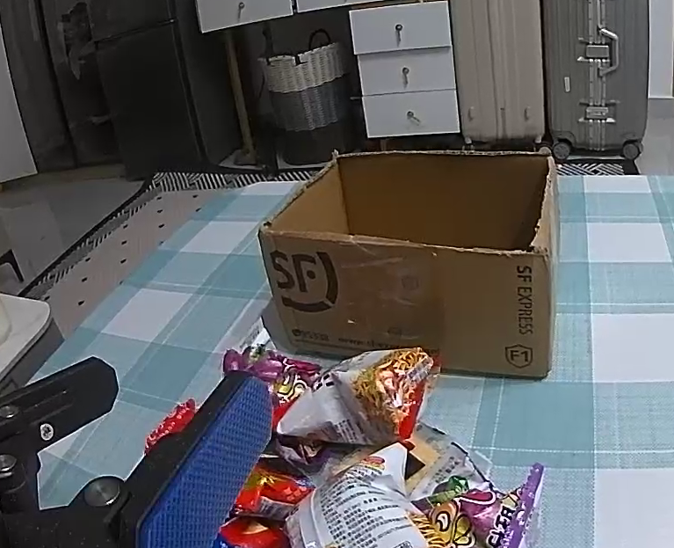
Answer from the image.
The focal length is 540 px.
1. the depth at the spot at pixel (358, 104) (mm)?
around 2294 millimeters
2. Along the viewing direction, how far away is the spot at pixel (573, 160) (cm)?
around 187.1 centimeters
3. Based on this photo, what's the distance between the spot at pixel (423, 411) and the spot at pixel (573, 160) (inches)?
around 70.7 inches
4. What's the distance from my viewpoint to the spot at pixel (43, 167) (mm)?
around 3092 millimeters
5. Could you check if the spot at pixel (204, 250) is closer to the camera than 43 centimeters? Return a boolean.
false
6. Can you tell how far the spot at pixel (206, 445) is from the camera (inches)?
around 3.5 inches
